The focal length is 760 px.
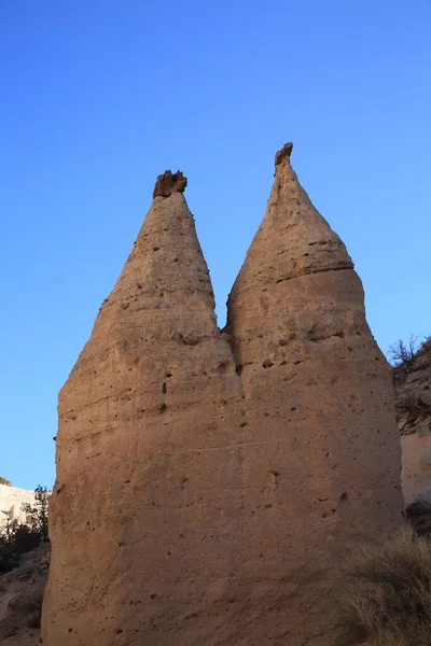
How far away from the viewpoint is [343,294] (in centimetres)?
914

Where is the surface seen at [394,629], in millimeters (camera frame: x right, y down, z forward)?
(1608, 2747, 6832)

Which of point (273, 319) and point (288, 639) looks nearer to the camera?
point (288, 639)

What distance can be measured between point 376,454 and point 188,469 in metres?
2.13

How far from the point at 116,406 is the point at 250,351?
167cm

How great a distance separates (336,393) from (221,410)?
1.31m

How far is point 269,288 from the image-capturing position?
929cm

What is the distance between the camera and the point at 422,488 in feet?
46.3

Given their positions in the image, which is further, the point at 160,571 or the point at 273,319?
the point at 273,319

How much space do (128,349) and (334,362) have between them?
2.33 metres

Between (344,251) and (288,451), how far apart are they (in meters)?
2.76

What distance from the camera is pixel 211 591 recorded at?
7.60 metres

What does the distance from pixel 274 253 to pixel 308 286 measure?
2.40 feet

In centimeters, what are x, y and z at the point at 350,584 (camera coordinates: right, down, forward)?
(132, 256, 747)

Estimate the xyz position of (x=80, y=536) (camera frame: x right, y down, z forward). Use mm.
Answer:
(-1447, 2288, 8156)

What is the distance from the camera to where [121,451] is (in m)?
8.14

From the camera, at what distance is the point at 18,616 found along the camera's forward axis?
10.4 meters

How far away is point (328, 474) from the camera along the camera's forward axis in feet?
26.4

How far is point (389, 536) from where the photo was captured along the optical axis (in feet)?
27.0

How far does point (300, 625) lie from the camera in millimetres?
7621
